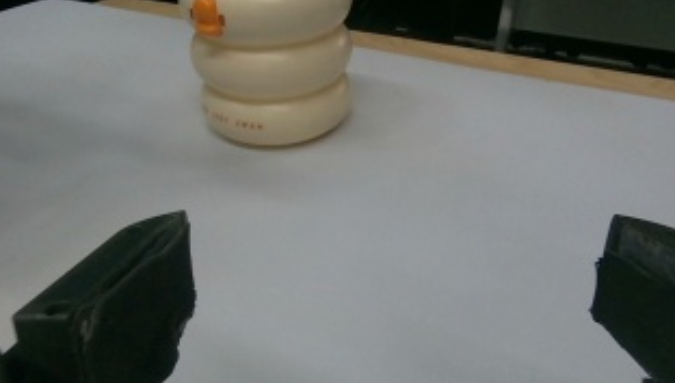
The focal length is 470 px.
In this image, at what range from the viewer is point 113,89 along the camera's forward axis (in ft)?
1.26

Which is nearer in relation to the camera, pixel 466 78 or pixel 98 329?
pixel 98 329

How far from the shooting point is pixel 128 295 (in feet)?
0.22

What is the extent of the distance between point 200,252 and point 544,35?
1.66m

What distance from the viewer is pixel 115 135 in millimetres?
325

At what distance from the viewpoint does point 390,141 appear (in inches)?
12.26

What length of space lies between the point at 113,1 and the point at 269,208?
0.54 meters

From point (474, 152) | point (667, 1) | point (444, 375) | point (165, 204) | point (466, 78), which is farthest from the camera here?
point (667, 1)

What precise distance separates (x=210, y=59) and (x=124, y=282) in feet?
0.76

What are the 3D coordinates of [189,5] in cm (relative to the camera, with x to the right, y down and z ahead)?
(-8.2, -10.3, 26.5)

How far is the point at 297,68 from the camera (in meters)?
0.28

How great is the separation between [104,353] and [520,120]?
321mm

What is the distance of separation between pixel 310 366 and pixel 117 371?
0.405 feet

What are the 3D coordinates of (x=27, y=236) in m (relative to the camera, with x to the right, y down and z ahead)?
(-0.160, 0.024, 0.243)

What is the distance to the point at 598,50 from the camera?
154.0cm

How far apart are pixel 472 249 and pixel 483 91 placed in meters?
0.18

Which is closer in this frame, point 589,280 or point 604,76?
point 589,280

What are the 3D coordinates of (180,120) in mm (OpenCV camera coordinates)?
(-112, -51, 340)

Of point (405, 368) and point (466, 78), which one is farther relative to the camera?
point (466, 78)

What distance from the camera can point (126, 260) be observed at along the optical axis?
0.230 ft

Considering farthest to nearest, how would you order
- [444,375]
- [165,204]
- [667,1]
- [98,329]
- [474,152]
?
[667,1] > [474,152] > [165,204] > [444,375] > [98,329]

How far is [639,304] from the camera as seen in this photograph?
0.08 meters

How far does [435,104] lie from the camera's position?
0.35m
